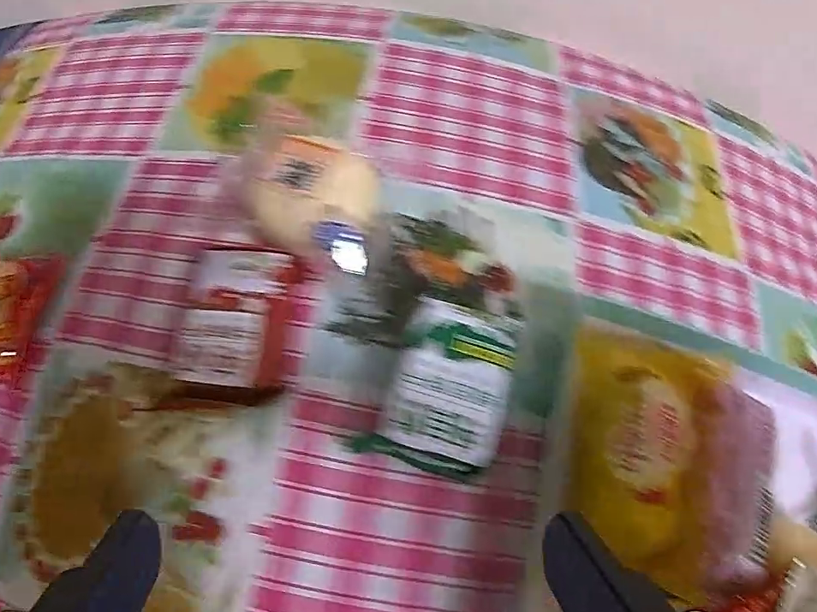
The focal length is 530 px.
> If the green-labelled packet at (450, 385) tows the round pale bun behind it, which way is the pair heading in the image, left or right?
right
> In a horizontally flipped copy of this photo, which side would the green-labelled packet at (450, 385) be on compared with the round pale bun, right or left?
left
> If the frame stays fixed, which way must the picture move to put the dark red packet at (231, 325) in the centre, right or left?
right
